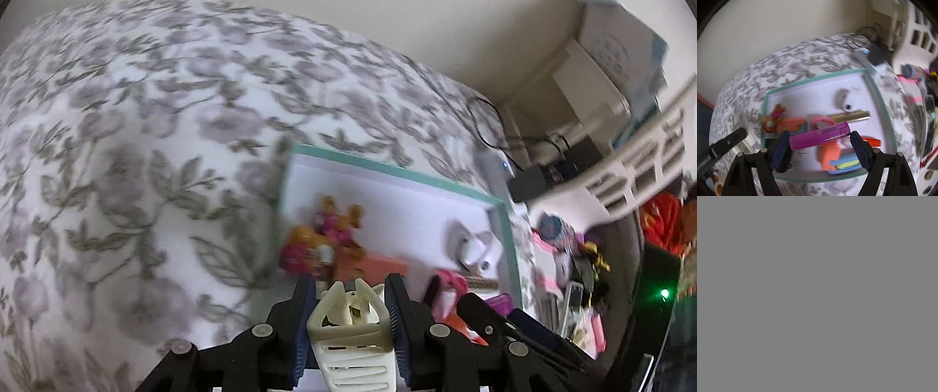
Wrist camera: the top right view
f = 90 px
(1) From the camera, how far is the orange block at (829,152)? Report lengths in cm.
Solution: About 14.6 cm
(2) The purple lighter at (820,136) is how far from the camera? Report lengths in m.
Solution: About 0.110 m
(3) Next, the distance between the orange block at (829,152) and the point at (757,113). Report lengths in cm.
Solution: About 26.2 cm
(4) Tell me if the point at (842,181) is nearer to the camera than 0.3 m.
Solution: Yes
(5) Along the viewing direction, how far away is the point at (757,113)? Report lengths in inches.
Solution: About 10.3 in
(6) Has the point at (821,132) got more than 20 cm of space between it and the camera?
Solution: No
